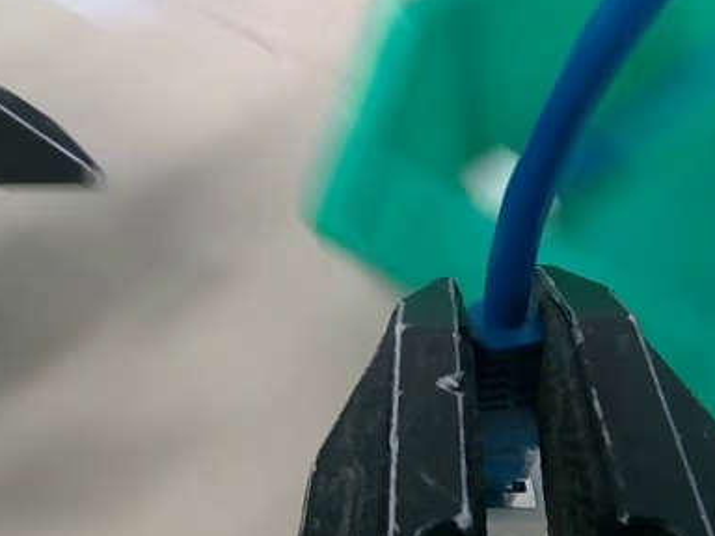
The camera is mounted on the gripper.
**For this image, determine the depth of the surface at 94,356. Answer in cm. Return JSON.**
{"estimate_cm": 20.8}

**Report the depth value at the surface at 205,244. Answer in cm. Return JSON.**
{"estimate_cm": 23.3}

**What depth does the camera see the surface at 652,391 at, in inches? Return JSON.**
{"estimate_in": 2.6}

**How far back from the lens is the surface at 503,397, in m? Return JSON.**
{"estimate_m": 0.087}

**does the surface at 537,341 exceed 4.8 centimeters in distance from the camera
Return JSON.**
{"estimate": true}

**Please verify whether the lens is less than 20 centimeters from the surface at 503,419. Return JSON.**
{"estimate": true}

